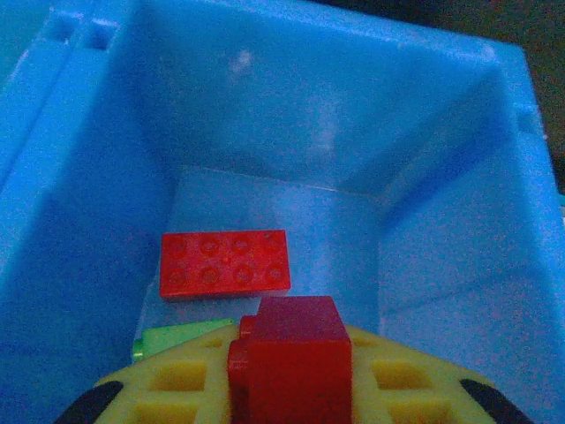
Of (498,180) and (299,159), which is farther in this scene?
(299,159)

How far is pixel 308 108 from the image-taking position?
0.523 ft

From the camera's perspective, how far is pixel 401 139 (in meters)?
0.174

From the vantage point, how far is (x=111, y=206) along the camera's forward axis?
12.1cm

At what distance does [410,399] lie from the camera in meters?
0.058

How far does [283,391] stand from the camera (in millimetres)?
62

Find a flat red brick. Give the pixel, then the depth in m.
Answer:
(223, 263), 0.173 m

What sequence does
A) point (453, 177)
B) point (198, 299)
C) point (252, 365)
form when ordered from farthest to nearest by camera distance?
point (198, 299) > point (453, 177) > point (252, 365)

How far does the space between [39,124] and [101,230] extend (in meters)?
0.039

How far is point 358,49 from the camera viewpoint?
13.1 centimetres

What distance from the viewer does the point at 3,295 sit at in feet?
0.249

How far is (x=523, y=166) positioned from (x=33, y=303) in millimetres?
147

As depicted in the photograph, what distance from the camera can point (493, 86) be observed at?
0.130 m

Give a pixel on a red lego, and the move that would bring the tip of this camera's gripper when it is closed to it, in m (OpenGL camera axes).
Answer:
[291,358], offset (0.000, 0.009, 0.032)

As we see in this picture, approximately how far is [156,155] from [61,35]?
59mm

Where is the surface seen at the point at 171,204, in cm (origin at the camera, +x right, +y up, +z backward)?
(-6.4, 0.6, -19.8)

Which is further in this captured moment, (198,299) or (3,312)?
(198,299)

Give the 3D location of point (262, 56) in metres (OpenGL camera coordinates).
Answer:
(-0.008, 0.063, -0.136)

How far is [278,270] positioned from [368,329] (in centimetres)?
6.2
